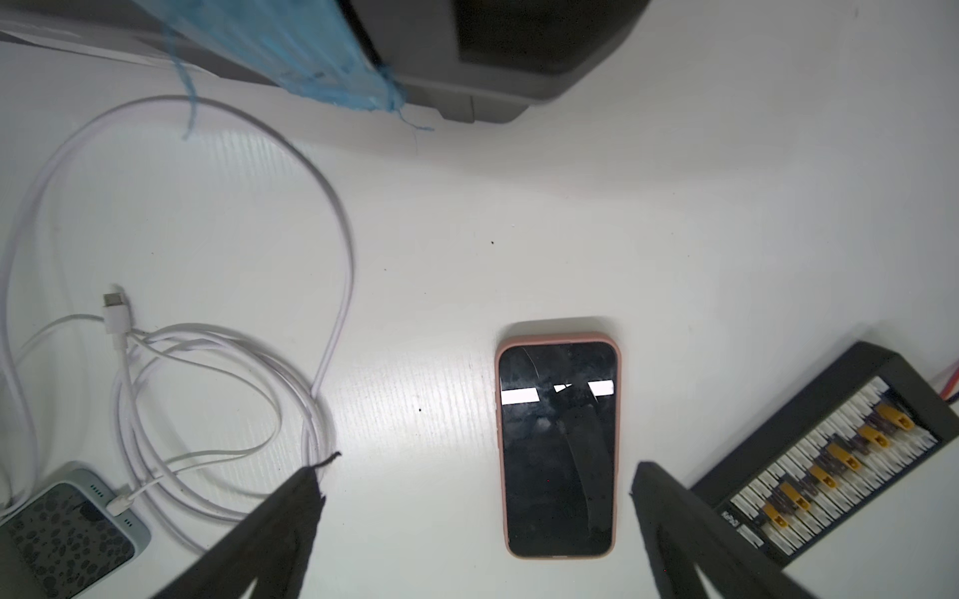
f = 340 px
To face the toolbox @ (492, 45) head-on, the hand should translate 0 cm to the right and 10 cm up.
Along the gripper's pointing direction, the toolbox @ (492, 45) lies ahead of the fingertips by 3 cm.
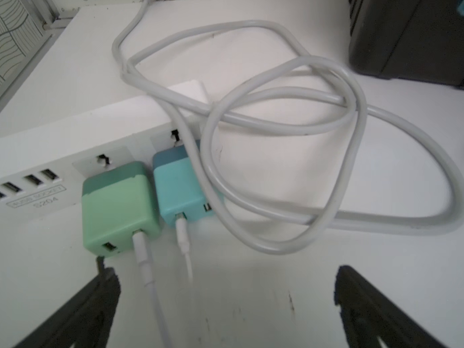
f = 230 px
To face the blue charger @ (181, 188) head-on, the hand should translate 3 cm to the left and 0 cm up.
Along the gripper's pointing direction, the white power strip @ (49, 151) lies ahead of the fingertips by 7 cm.
